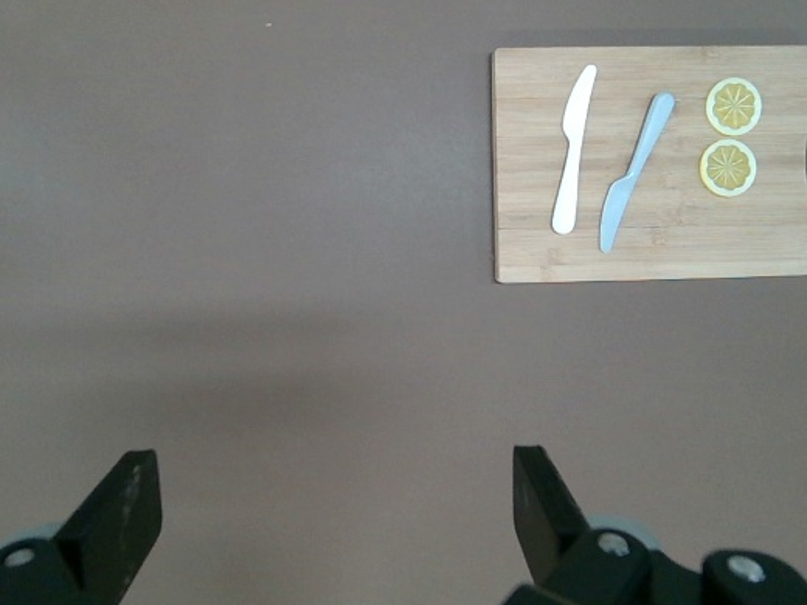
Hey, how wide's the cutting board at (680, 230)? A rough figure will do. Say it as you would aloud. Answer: thirteen inches
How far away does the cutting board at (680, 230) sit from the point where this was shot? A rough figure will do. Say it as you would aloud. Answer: twenty-four inches
